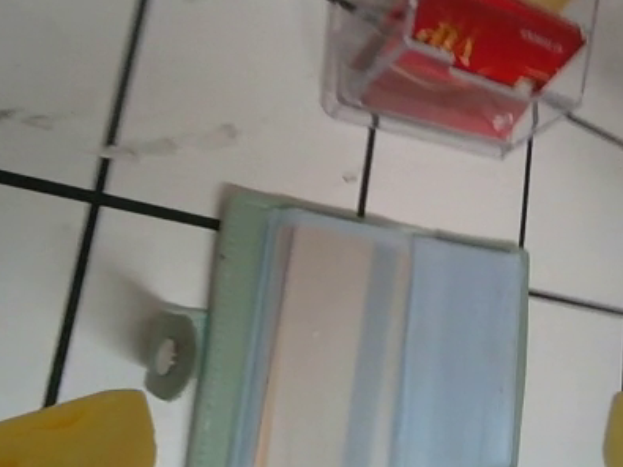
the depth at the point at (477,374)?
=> 271mm
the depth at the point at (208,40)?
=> 218mm
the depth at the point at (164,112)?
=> 210mm
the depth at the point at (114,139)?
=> 201mm
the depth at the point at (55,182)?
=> 192mm
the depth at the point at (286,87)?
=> 234mm
